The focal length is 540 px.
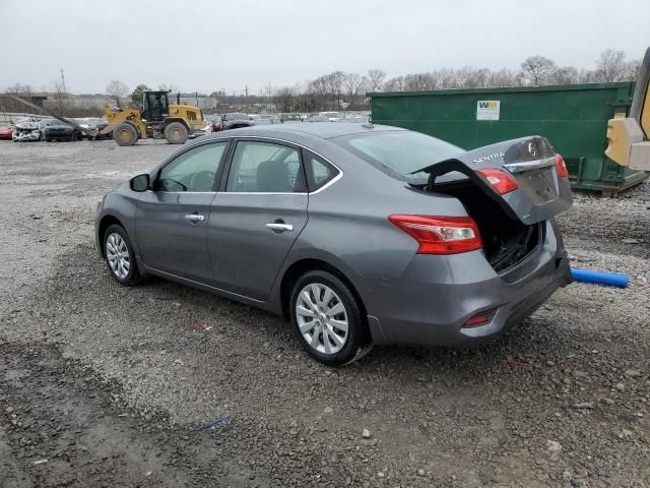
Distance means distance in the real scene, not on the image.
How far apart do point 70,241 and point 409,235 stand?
5980mm

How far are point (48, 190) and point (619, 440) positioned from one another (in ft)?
43.6

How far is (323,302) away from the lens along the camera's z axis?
3564 millimetres

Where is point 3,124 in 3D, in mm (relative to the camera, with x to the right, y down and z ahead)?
(-32551, -12085, 54625)

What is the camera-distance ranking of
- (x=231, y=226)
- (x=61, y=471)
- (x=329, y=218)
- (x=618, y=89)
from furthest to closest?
1. (x=618, y=89)
2. (x=231, y=226)
3. (x=329, y=218)
4. (x=61, y=471)

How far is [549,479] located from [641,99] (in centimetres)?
568

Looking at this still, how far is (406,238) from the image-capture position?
10.1 feet

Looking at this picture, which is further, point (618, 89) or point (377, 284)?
point (618, 89)

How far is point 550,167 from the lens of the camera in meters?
3.51

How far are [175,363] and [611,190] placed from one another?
8622 millimetres

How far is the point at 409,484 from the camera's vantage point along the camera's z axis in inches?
103

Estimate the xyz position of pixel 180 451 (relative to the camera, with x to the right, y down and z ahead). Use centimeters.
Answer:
(-78, 112, 292)

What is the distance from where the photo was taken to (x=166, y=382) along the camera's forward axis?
3.63m

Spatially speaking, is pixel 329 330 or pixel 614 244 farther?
pixel 614 244

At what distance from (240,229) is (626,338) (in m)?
2.94

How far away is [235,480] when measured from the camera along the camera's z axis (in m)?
2.70

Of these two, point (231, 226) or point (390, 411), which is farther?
point (231, 226)

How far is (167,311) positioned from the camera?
483 cm

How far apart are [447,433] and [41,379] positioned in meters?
2.74

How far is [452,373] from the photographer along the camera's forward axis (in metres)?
3.58

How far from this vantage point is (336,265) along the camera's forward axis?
3371mm

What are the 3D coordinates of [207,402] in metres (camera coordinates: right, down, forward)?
(-0.73, 0.99, 3.38)

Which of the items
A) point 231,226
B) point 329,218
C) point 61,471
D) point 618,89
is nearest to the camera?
point 61,471
